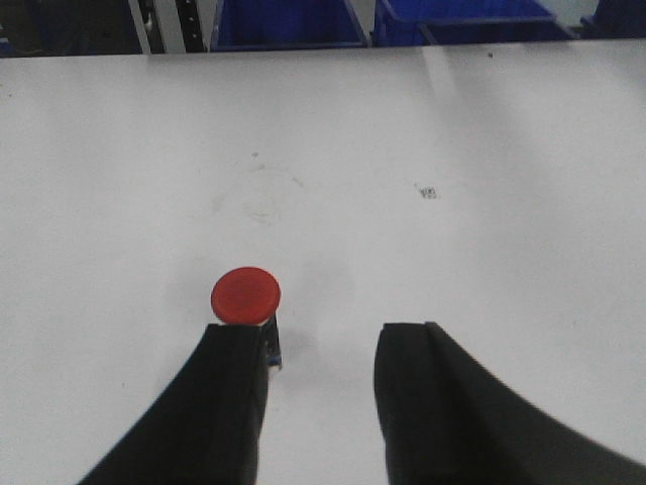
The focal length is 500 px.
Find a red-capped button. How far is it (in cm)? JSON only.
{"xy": [246, 294], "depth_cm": 27.3}
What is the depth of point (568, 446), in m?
0.068
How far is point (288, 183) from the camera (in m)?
0.438
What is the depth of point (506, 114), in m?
0.507
